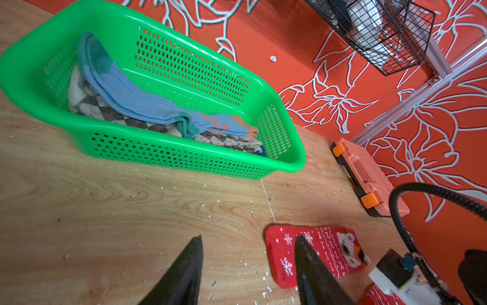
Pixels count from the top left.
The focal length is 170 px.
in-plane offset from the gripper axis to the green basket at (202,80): left 10.0 cm, up 3.9 cm
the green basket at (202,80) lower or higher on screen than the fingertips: higher
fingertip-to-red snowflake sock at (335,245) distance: 34.0 cm
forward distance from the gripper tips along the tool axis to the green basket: 34.6 cm
